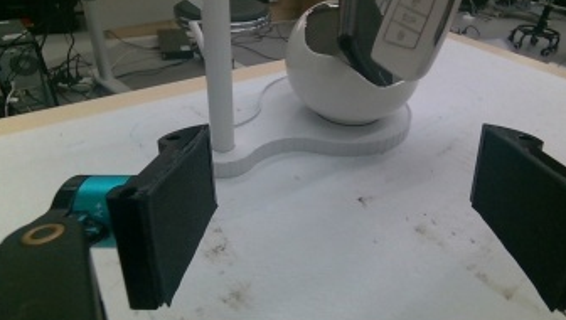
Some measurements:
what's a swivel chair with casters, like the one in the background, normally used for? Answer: It's for sitting at a desk or bench while being able to turn and roll around.
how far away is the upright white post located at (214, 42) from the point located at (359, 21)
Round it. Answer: 12 cm
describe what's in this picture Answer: Two black gripper fingers reach over a smudged white tabletop toward a white rounded bowl on a wavy-edged base with a post, with a remote-like device at the bowl and a cluttered room behind.
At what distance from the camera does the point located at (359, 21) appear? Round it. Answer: 29 cm
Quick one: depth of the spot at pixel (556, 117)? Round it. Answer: 43 cm
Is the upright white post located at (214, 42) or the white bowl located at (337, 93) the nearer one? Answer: the upright white post
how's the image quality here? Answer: It's fairly low resolution and a bit soft, but bright enough to make out the main objects.
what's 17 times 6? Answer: 17 times 6 is 102.
